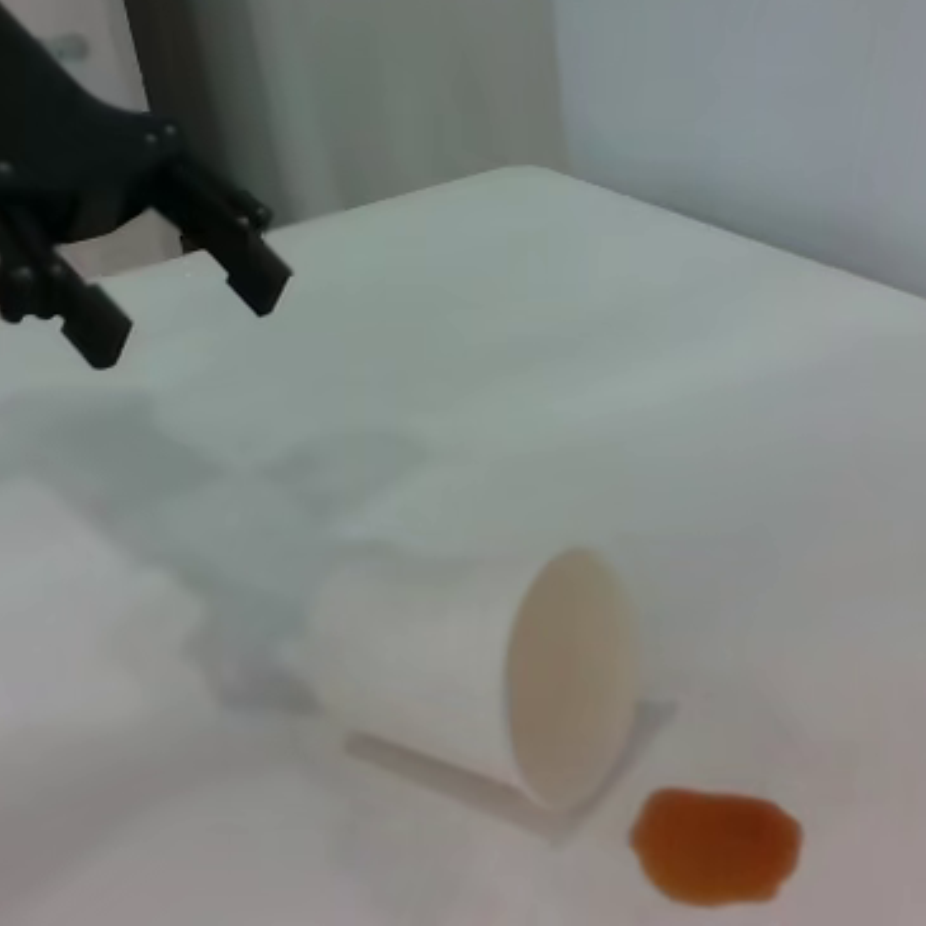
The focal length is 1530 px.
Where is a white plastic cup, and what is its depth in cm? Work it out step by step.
Location: (493, 665)
Edges: (435, 758), (516, 558)
Apparent size = sqrt((516 - 435)**2 + (758 - 558)**2) = 216 px
True size ~ 6.5 cm
Depth = focal length * true size / apparent size = 1530 * 6.5 / 216 = 46.0 cm
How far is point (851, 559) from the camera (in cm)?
57.1
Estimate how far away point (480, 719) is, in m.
0.45
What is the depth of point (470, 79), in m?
1.27
